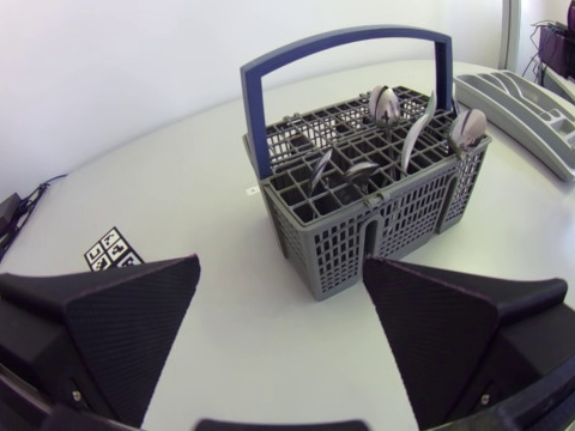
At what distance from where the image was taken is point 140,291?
0.065 meters

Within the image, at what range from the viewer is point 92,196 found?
467mm

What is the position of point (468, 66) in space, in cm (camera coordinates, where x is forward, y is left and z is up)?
(66.0, -61.8, 48.5)

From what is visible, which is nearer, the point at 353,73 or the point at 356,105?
the point at 356,105

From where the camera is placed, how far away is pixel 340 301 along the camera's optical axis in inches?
10.08

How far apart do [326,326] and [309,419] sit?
92 millimetres

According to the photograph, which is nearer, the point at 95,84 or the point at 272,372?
the point at 272,372

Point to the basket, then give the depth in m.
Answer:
[370, 205], 0.174 m

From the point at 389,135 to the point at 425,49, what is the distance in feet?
2.779

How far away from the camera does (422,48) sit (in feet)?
2.421

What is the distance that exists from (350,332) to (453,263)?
0.136m

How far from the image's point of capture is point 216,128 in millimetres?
554

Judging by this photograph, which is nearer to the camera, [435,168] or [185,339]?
[435,168]

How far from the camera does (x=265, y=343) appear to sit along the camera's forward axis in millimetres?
239

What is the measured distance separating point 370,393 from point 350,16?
0.829 m

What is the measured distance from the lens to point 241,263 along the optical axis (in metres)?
0.307

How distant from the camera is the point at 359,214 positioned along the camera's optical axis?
0.610 feet

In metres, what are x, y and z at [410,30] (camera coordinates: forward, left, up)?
(0.166, -0.102, 0.147)
